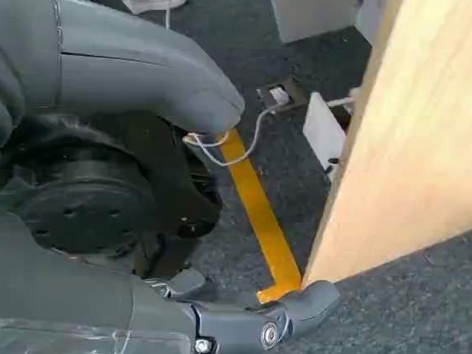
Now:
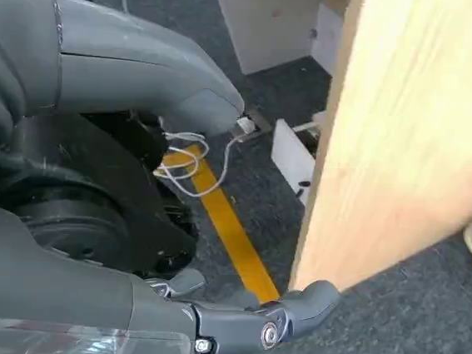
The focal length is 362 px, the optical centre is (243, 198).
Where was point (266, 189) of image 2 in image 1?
[295, 163]
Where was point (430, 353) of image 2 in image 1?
[446, 341]
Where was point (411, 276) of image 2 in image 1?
[435, 264]
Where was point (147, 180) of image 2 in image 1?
[176, 146]
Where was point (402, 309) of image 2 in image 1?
[422, 295]
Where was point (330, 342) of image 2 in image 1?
[345, 320]
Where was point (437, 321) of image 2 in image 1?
[457, 310]
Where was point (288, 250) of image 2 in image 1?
[311, 226]
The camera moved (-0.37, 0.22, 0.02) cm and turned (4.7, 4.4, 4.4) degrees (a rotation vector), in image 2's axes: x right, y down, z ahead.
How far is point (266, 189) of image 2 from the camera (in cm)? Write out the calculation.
In image 1: (295, 163)
Lens distortion: small
Corrected for the turn = (295, 163) rotated by (-4.7, -4.4, -4.4) degrees = (265, 190)
Shift in x = 265 - 266 = -1 px, too small to triangulate
Depth ~ 99.6 cm
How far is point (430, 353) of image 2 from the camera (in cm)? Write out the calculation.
In image 1: (446, 341)
Lens distortion: small
Corrected for the turn = (446, 341) rotated by (-4.7, -4.4, -4.4) degrees = (428, 355)
Shift in x = 428 - 430 = -2 px, too small to triangulate
Depth ~ 75.0 cm
